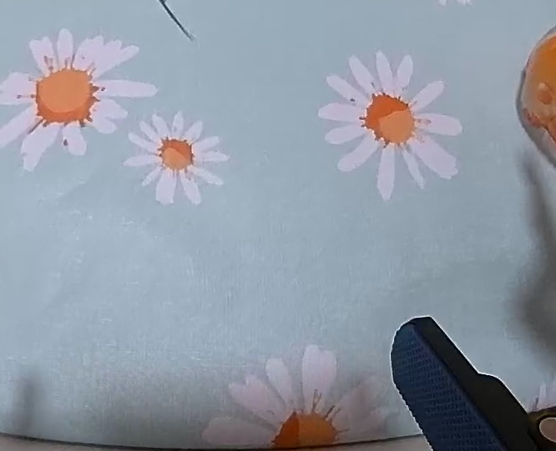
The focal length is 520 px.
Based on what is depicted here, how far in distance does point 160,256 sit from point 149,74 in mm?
75

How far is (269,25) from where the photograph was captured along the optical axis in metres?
0.214

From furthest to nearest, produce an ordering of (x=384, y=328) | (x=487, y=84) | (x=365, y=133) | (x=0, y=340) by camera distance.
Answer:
1. (x=487, y=84)
2. (x=365, y=133)
3. (x=384, y=328)
4. (x=0, y=340)

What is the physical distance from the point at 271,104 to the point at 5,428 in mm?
158

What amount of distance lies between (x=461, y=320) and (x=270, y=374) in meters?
0.077

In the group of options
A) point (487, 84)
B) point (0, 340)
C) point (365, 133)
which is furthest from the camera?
point (487, 84)

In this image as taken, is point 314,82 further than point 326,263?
Yes

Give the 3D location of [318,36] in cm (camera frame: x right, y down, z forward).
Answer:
(2.0, -8.2, 21.6)

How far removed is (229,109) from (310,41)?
0.052m

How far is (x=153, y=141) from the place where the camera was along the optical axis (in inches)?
7.43

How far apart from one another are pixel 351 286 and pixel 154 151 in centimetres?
8.8

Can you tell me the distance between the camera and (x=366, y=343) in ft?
0.594

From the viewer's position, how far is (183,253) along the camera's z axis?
179 mm

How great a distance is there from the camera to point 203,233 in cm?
18.3

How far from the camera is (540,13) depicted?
25.2 centimetres

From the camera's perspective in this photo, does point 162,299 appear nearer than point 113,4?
Yes

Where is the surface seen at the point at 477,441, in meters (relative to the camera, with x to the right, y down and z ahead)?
(0.038, 0.039, 0.083)

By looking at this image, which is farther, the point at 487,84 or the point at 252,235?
the point at 487,84

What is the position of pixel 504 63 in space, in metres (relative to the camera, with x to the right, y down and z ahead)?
(0.117, -0.077, 0.233)

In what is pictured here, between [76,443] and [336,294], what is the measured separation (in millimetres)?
104

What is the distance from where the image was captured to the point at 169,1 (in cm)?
20.9

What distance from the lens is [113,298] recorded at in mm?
169

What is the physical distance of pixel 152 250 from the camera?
6.97 inches
